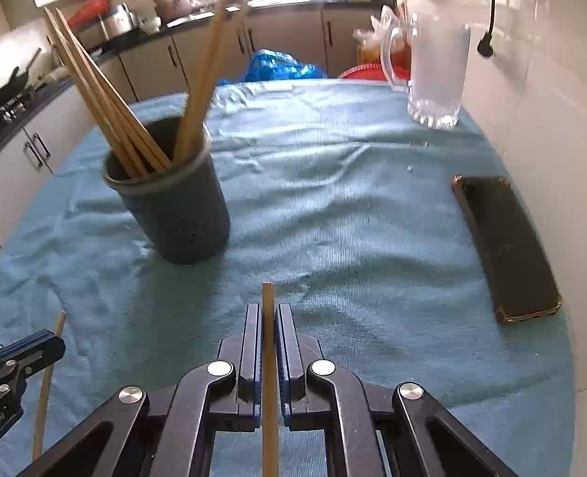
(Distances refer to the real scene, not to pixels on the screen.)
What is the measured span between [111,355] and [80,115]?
1.301 m

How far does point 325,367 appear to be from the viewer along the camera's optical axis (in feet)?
0.261

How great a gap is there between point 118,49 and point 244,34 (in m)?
0.720

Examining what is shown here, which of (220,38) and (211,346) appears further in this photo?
(211,346)

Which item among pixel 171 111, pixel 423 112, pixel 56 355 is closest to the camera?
pixel 56 355

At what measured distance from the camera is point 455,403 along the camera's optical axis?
14.6 centimetres

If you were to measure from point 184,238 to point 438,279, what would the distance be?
0.203 meters

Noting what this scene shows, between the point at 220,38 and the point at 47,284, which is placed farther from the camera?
the point at 47,284

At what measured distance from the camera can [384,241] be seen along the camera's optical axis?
0.233 meters

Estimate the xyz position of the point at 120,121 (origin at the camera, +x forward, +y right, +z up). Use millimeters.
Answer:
(174, -129, 90)

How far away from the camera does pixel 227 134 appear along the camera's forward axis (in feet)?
1.166

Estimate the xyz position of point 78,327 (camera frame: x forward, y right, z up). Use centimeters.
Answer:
(19.5, -19.4, -8.3)

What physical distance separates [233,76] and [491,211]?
1.391 m

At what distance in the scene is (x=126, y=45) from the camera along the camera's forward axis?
42.21 inches

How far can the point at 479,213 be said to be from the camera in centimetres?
23.5

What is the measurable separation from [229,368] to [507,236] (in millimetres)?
265

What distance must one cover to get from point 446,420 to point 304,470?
0.127m

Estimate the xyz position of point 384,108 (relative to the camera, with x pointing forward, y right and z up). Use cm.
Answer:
(37.6, 13.9, 19.0)

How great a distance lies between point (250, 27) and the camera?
104.9cm

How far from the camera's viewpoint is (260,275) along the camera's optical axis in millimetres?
222

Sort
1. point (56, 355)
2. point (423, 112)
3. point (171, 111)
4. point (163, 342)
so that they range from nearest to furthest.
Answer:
1. point (56, 355)
2. point (163, 342)
3. point (423, 112)
4. point (171, 111)

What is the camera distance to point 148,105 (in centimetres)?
47.5

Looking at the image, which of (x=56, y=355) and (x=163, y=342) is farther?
(x=163, y=342)
